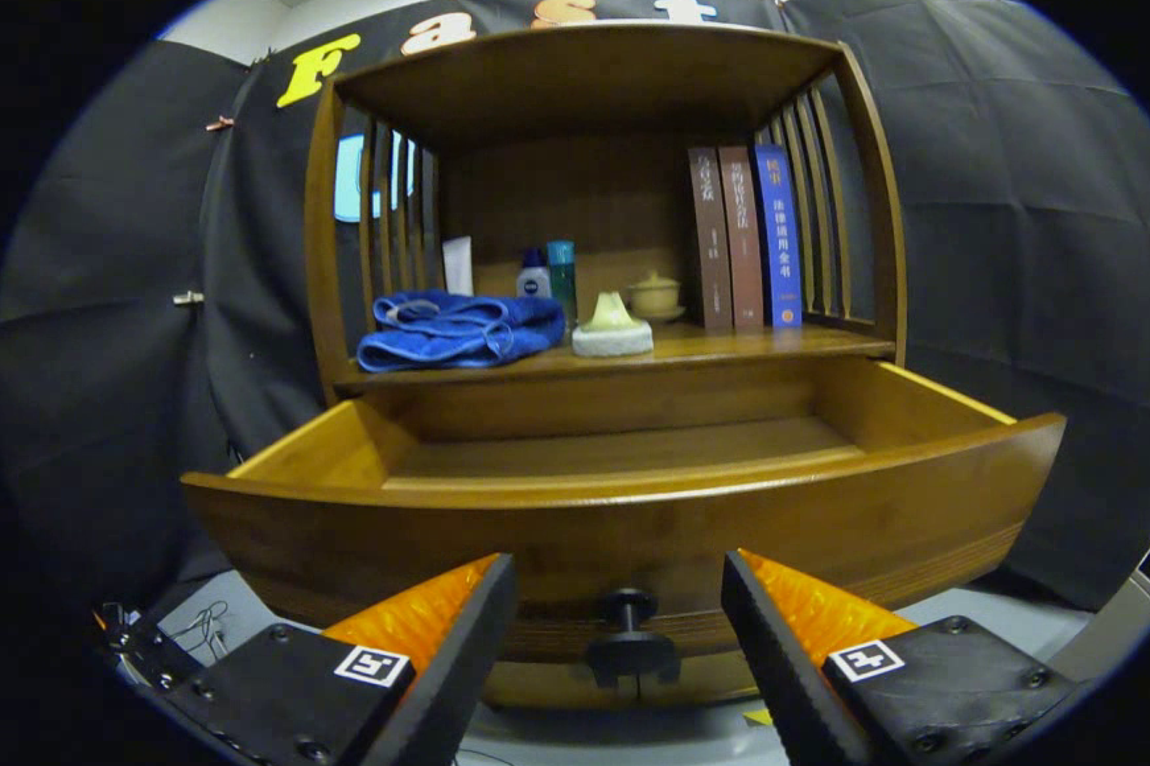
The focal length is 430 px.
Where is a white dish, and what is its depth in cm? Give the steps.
Pixel: (613, 345)
Edges: (570, 345), (650, 336)
Apparent span = √((650 − 570)² + (345 − 336)²) = 81 px
True span ≈ 7.2 cm
Distance from the camera = focal length × true span ÷ apparent span = 430 × 7.2 ÷ 81 = 38.2 cm
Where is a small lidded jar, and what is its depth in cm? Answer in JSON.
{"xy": [655, 293], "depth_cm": 57.1}
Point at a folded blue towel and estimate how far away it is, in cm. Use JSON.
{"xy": [460, 332], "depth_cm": 37.7}
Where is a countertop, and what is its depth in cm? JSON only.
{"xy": [770, 346], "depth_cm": 36.9}
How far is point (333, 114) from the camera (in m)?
0.27
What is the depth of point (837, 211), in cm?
40.6
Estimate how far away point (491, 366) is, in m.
0.36
